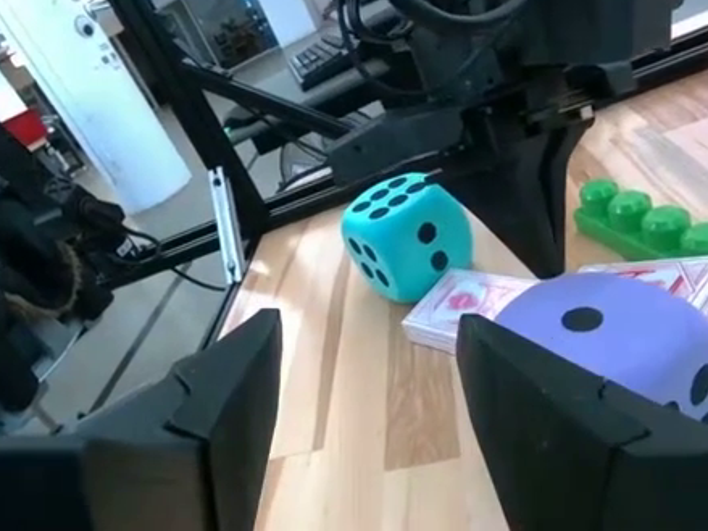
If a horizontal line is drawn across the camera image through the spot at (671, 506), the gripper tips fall above it.
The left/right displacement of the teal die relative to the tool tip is 2.1 inches right.
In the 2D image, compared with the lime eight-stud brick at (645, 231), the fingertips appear lower.
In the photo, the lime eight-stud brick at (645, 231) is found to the right of the gripper.
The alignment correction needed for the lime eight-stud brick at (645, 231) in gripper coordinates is 7.7 inches right and 2.1 inches down.
